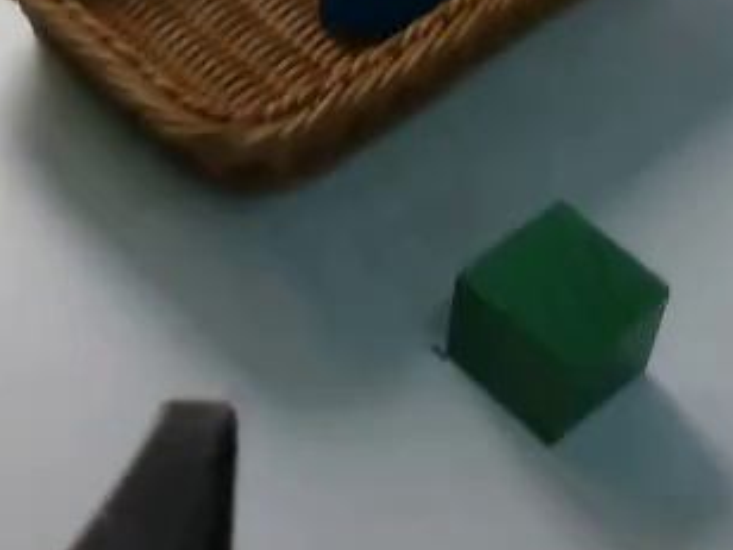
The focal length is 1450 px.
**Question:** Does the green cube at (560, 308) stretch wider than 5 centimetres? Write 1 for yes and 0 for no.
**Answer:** 1

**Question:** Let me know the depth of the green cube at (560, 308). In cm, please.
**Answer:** 45.6

